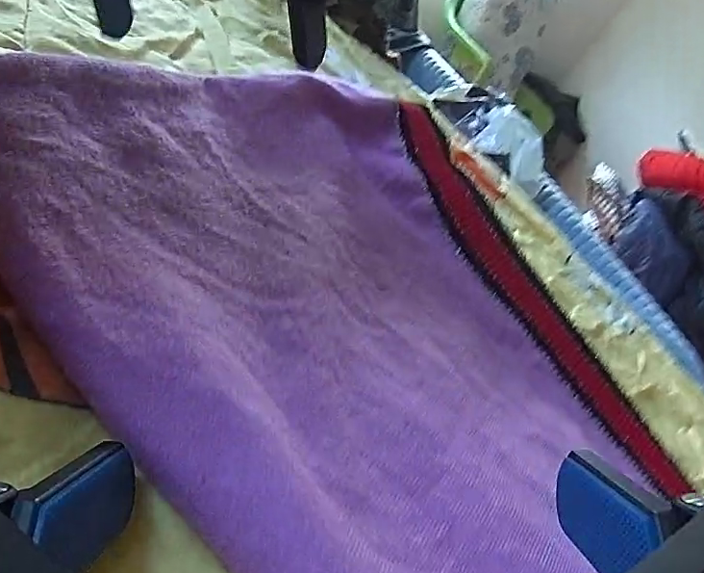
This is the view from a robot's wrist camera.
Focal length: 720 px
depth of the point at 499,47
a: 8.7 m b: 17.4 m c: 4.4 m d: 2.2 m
d
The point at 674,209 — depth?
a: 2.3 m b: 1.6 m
b
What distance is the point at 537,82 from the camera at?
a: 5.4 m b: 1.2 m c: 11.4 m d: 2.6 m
d
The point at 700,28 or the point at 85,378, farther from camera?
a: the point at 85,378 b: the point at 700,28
b
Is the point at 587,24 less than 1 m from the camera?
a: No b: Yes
a
